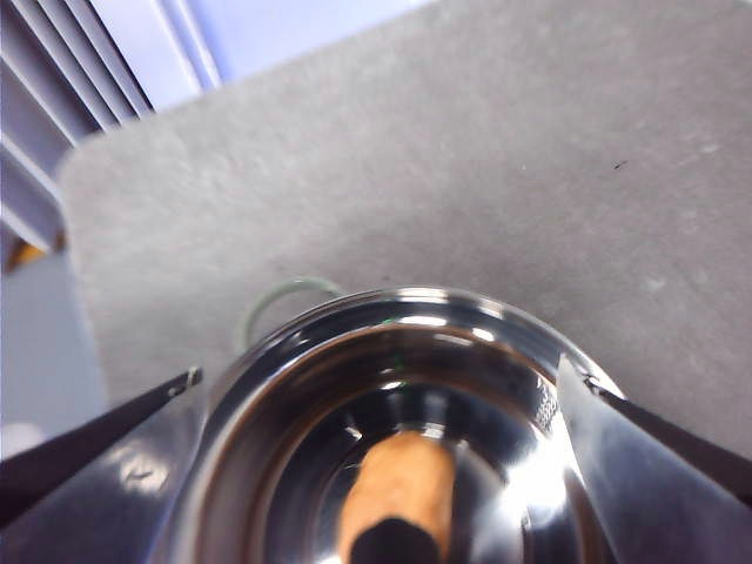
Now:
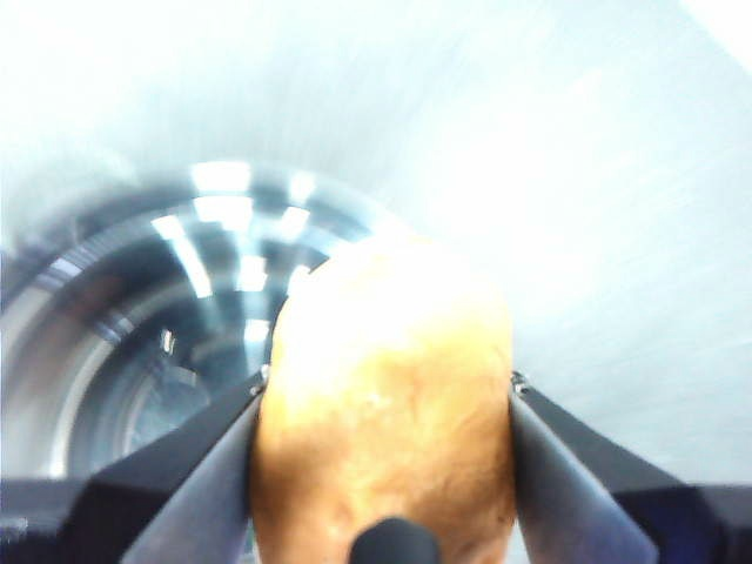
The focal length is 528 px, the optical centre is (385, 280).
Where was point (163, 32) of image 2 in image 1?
[357, 171]
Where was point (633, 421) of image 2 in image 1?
out of view
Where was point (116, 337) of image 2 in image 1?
[315, 426]
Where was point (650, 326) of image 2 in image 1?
out of view
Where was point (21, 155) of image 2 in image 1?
[247, 271]
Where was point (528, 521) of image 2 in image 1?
on the gripper
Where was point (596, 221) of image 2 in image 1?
out of view
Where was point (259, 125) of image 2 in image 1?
[431, 242]
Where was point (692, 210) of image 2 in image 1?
out of view
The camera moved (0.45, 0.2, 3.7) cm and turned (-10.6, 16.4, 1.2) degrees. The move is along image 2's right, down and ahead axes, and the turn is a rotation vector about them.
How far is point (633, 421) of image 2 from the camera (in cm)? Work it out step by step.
Match in image 1: out of view, so can't triangulate
Depth by eye ≈ 38.3 cm
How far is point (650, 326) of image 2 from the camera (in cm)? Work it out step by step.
Match in image 1: out of view, so can't triangulate
Depth by eye ≈ 40.9 cm
